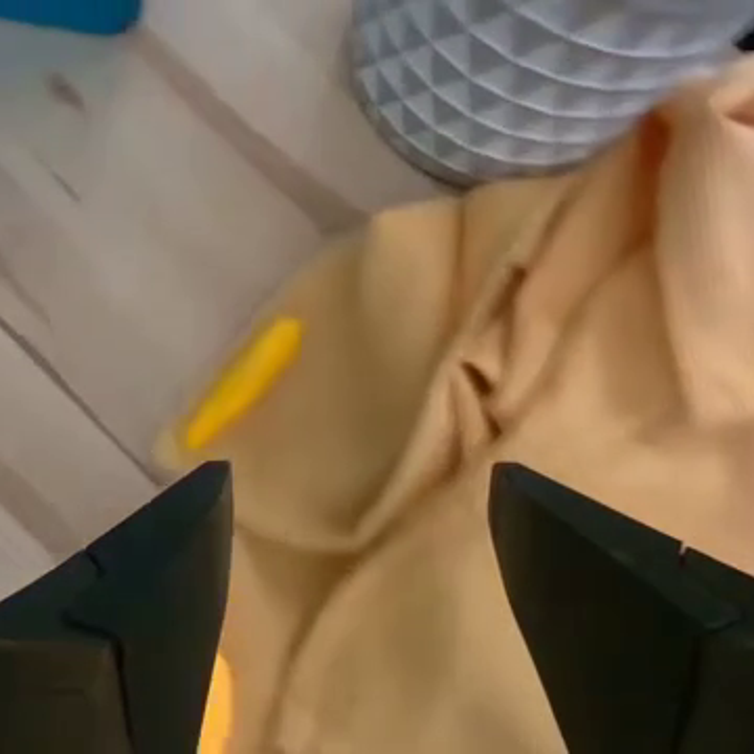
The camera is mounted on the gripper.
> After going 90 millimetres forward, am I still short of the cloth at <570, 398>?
Yes
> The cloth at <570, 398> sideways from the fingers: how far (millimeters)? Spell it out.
Right eighty-five millimetres
